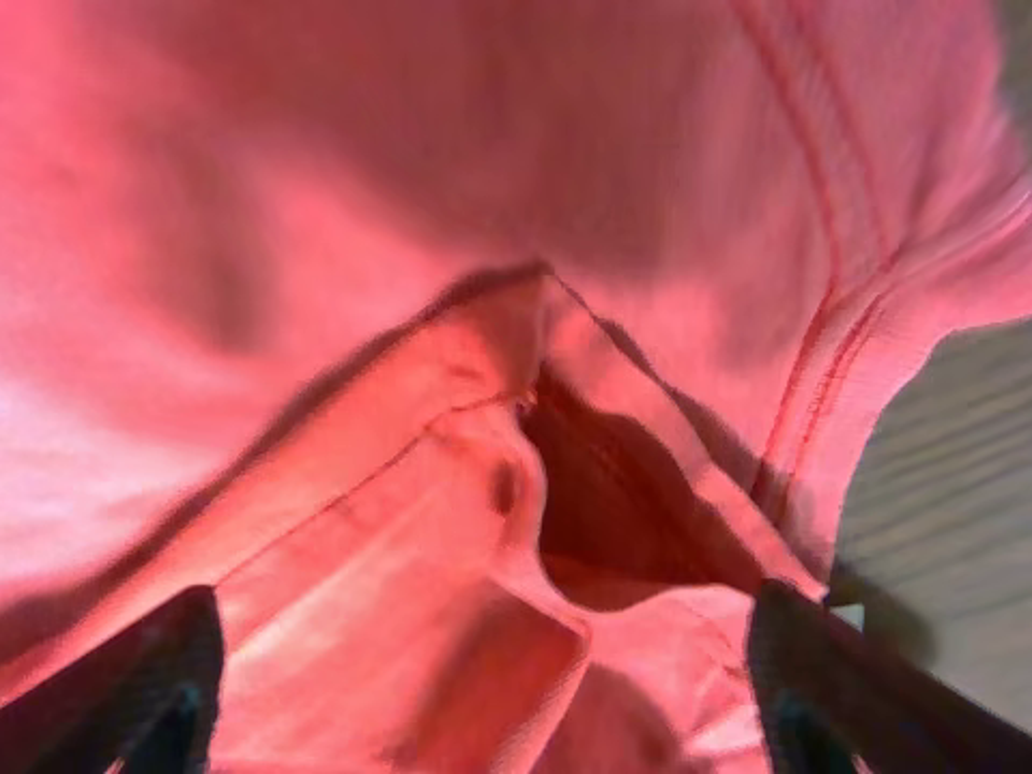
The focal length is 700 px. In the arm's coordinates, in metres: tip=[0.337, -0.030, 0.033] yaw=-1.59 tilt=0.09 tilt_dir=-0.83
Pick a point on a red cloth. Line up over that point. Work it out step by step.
Red cloth: at (153, 201)
Going straight down, the gripper lands at: (464, 482)
Error right in the picture ≈ -0.051 m
Error up in the picture ≈ 0.054 m
Picture right, in the arm's axes = (cos(yaw), sin(yaw)) = (cos(-1.59), sin(-1.59)) = (-0.019, -1.000)
Picture up, in the arm's axes = (-sin(yaw), cos(yaw)) = (1.000, -0.019)
Move = error right × picture right + error up × picture up = -0.051 × (-0.019, -1.000) + 0.054 × (1.000, -0.019) = (0.055, 0.050) m
Goal = tip + move = (0.337, -0.030) + (0.055, 0.050) = (0.392, 0.020) m
Length of the move = √(0.055² + 0.050²) = 0.074 m
Lined up already (within 0.02 m)? 0.074 ≥ 0.02, so no
